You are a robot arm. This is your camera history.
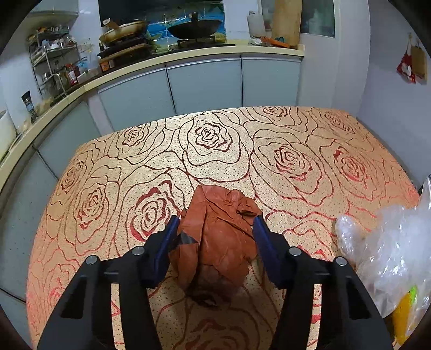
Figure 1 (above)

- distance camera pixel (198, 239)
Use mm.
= 100
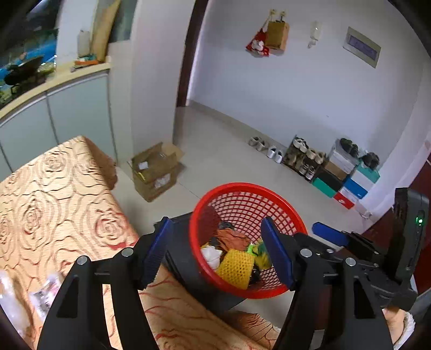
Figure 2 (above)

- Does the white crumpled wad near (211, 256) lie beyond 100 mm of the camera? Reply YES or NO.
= YES
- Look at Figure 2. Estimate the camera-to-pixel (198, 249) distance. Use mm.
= 201
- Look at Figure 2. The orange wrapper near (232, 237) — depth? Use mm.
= 340
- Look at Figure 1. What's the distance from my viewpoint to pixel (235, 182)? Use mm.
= 176
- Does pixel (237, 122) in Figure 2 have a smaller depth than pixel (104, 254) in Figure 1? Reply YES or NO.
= NO
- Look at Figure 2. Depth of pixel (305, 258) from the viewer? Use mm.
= 66
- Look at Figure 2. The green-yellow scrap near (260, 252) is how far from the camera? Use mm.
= 315
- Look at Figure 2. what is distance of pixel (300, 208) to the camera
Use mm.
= 1243
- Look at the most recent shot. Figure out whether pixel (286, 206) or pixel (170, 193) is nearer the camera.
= pixel (286, 206)
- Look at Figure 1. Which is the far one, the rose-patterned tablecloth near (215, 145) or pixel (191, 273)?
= rose-patterned tablecloth near (215, 145)
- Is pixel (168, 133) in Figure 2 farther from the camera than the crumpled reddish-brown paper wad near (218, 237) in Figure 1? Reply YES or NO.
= YES
